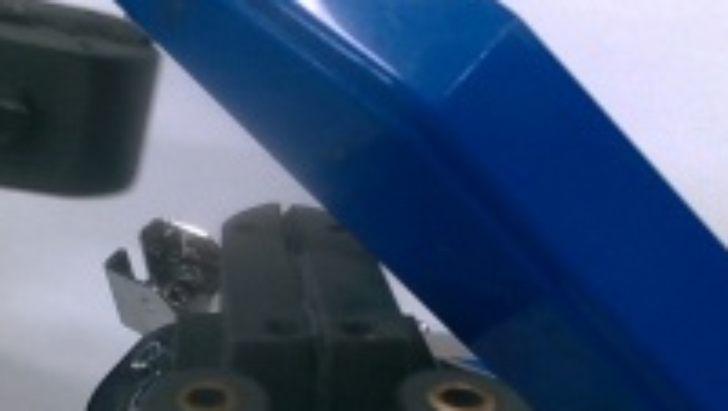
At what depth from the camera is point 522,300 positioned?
7.6 cm

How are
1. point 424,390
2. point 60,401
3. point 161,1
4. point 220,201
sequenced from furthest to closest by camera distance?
1. point 220,201
2. point 60,401
3. point 161,1
4. point 424,390

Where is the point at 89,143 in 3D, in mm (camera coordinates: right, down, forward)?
(-41, -9, 112)

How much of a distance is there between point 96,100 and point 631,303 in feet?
0.244

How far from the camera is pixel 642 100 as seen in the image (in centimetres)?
20.8

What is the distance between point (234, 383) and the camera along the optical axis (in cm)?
7.0

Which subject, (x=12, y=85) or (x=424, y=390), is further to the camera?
(x=12, y=85)

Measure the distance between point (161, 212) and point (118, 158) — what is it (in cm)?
8.4

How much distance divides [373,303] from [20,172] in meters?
0.060

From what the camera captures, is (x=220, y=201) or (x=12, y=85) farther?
(x=220, y=201)

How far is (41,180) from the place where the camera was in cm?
11.3

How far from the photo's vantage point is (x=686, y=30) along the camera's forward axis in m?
0.229

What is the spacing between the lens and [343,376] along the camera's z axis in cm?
7.7

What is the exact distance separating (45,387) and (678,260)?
12.9cm

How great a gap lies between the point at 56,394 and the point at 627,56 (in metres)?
0.167

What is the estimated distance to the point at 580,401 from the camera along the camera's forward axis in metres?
0.081

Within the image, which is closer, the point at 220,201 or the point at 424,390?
the point at 424,390

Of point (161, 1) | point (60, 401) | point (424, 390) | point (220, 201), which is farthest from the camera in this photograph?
point (220, 201)

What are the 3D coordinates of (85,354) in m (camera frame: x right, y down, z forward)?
(-0.061, 0.033, 0.166)

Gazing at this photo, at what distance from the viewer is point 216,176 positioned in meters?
0.207

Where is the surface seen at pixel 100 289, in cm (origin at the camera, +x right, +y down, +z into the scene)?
(-6.3, 2.0, 18.1)

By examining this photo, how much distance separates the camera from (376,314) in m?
0.082
